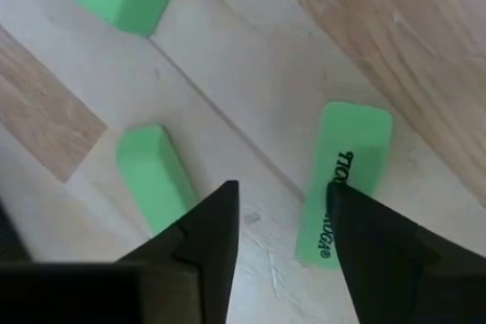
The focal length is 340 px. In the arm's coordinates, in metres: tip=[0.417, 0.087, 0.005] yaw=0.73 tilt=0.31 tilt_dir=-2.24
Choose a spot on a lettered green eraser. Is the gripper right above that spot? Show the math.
Lettered green eraser: at (357, 139)
Going straight down, the gripper lands at: (293, 175)
Offset right in the image ≈ 0.019 m
Offset up in the image ≈ 0.020 m
Image right, in the arm's axes = (cos(yaw), sin(yaw)) = (cos(0.73), sin(0.73)) = (0.745, 0.667)
Image up, in the arm's axes = (-sin(yaw), cos(yaw)) = (-0.667, 0.745)
Move = offset right × image right + offset up × image up = 0.019 × (0.745, 0.667) + 0.020 × (-0.667, 0.745) = (0.001, 0.028) m
Target = tip + move = (0.417, 0.087) + (0.001, 0.028) = (0.418, 0.115) m
Length of the move = √(0.001² + 0.028²) = 0.028 m
Lined up (within 0.02 m)? 0.028 ≥ 0.02, so no
